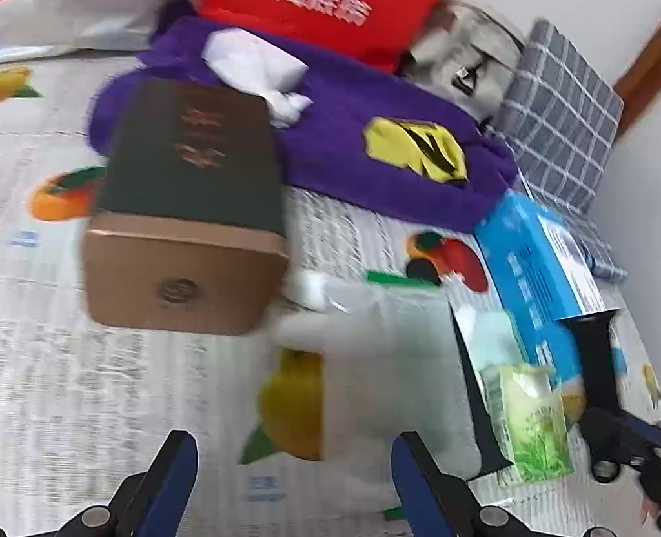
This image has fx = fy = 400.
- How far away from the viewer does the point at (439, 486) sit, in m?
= 0.081
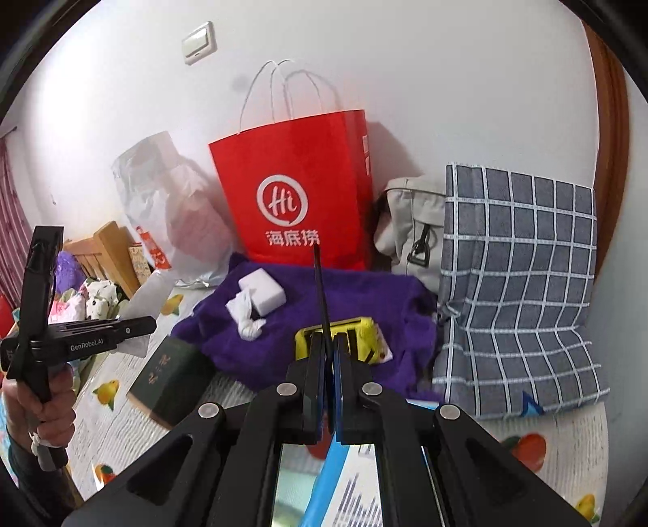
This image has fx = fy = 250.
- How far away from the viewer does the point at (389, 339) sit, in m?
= 0.317
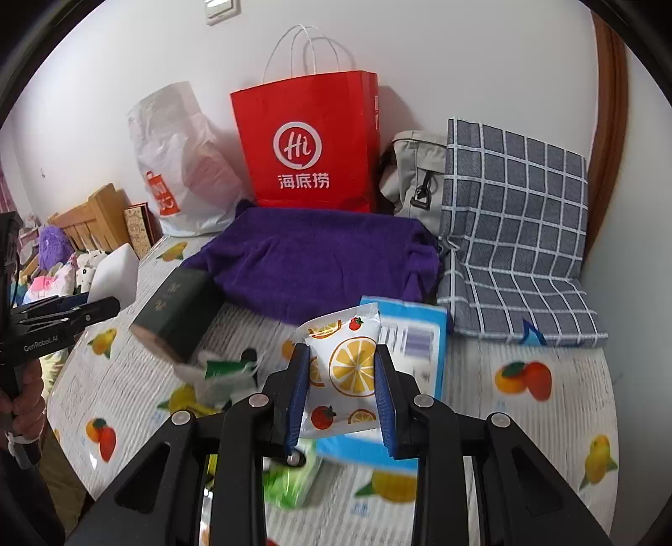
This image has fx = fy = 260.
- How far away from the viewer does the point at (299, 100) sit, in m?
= 0.321
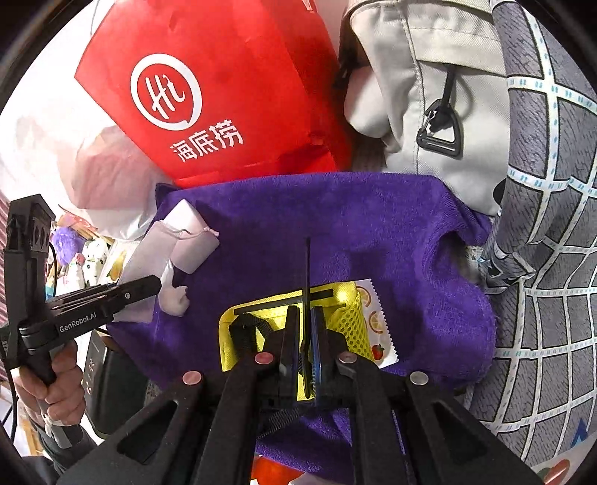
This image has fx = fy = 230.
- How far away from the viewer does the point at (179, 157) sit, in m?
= 0.213
